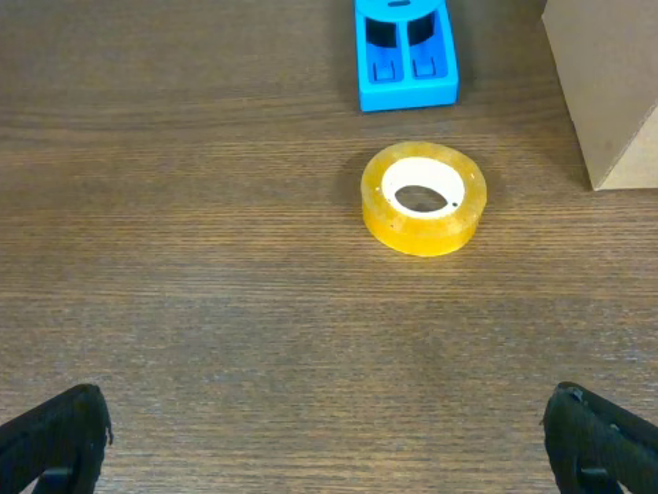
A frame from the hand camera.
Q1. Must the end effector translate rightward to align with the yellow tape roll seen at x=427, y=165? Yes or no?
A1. Yes

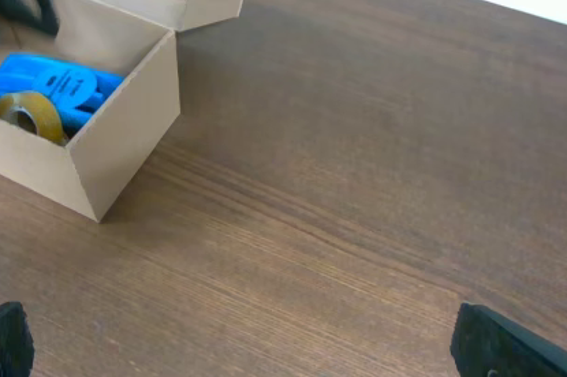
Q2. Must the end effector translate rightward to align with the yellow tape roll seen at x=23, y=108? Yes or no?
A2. No

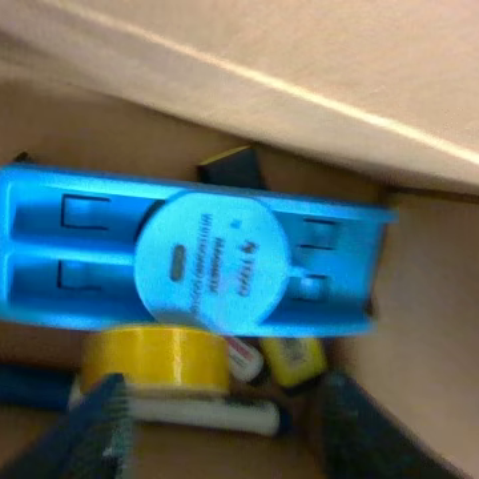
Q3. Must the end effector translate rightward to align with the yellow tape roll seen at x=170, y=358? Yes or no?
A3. No

